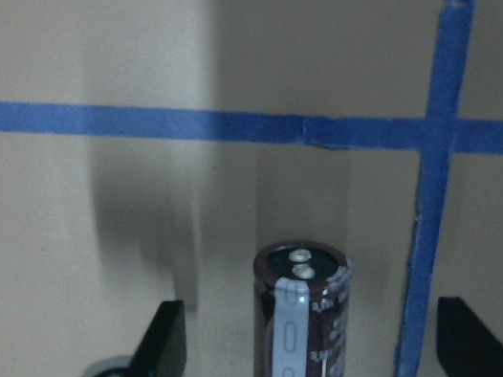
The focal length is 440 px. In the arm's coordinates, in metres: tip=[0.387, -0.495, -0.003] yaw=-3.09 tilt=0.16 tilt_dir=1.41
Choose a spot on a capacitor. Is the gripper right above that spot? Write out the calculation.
Capacitor: pixel (301, 282)
Where the gripper would land: (307, 311)
Offset right in the image: about -0.002 m
Offset up in the image: about 0.029 m
Image right, in the arm's axes = (cos(yaw), sin(yaw)) = (cos(-3.09), sin(-3.09)) = (-0.999, -0.052)
Image up, in the arm's axes = (-sin(yaw), cos(yaw)) = (0.052, -0.999)
Move = offset right * image right + offset up * image up = -0.002 * (-0.999, -0.052) + 0.029 * (0.052, -0.999) = (0.004, -0.029) m
New position = tip + move = (0.387, -0.495) + (0.004, -0.029) = (0.391, -0.524) m
Distance to move = sqrt(0.004^2 + (-0.029)^2) = 0.029 m
Lined up (within 0.02 m)? 0.029 >= 0.02, so no
